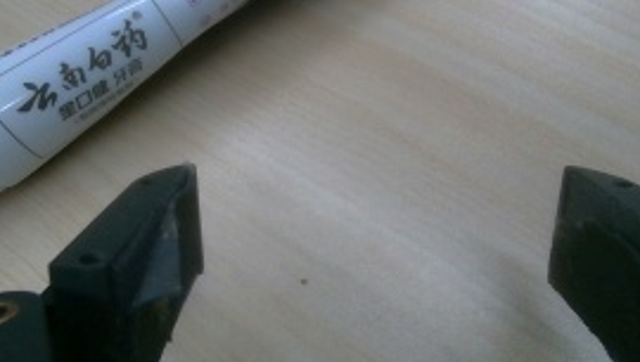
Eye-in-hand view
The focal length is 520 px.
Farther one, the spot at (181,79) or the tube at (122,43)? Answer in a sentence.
Between the spot at (181,79) and the tube at (122,43), the one lying at greater depth is the spot at (181,79).

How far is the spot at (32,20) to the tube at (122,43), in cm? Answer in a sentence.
The distance of the spot at (32,20) from the tube at (122,43) is about 6.9 cm.

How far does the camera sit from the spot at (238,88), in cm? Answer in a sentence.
The spot at (238,88) has a depth from the camera of 15.0 cm.

